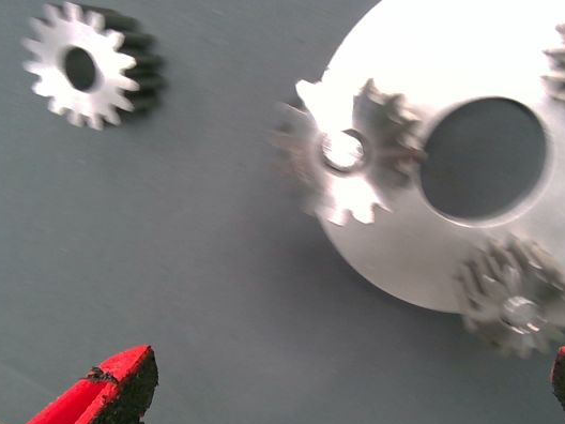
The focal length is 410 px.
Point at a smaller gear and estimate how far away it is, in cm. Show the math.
Location: (349, 147)
Edge pixels: (288, 154), (421, 150)
Apparent size = √((421 − 288)² + (154 − 150)²) = 133 px
Actual size ≈ 4.2 cm
Distance from the camera = focal length × actual size / apparent size = 410 × 4.2 / 133 = 12.9 cm
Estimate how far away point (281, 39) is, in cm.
15.2
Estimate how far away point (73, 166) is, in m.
0.186
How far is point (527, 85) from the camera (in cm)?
14.3
